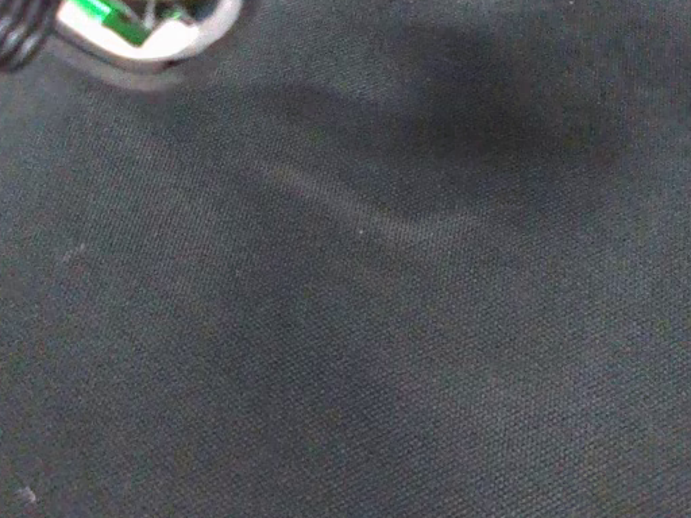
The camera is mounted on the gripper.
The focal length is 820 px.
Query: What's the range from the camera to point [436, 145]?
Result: 159mm
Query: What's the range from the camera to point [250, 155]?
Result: 159mm
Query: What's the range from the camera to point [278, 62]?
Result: 169mm
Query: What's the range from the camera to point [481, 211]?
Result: 152mm
